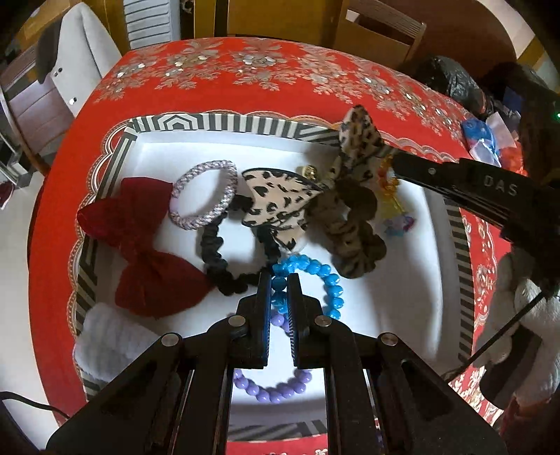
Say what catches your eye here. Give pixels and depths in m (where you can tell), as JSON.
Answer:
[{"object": "black scrunchie", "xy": [224, 270], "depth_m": 0.139}, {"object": "leopard scrunchie bow", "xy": [361, 140], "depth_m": 0.155}, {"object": "blue bead bracelet", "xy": [327, 277]}, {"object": "lilac braided tie", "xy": [205, 200]}, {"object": "box", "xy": [408, 280], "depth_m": 0.170}, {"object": "brown leopard scrunchie", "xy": [350, 238], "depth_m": 0.145}]

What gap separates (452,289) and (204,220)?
0.800 ft

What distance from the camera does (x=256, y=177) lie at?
0.413 feet

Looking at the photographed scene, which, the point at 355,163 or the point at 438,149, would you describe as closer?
the point at 355,163

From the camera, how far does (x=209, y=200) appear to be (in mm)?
159

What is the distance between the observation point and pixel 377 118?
24.6cm

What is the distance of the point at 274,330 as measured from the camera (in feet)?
0.451

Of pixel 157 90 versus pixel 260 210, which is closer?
pixel 260 210

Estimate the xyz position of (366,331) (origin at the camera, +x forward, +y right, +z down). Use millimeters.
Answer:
(148, 72, 82)

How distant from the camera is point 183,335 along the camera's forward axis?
0.125 metres

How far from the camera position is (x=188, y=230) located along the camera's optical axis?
0.149 metres

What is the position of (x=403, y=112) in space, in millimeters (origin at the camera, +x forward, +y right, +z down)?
(273, 207, -192)

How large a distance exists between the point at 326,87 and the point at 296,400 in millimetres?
350

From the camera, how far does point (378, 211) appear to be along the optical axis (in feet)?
0.611

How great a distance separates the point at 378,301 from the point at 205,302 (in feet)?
0.444

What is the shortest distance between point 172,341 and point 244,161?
151mm

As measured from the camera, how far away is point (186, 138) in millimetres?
166

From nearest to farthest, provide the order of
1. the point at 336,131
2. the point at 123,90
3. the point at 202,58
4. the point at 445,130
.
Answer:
the point at 336,131 < the point at 123,90 < the point at 202,58 < the point at 445,130
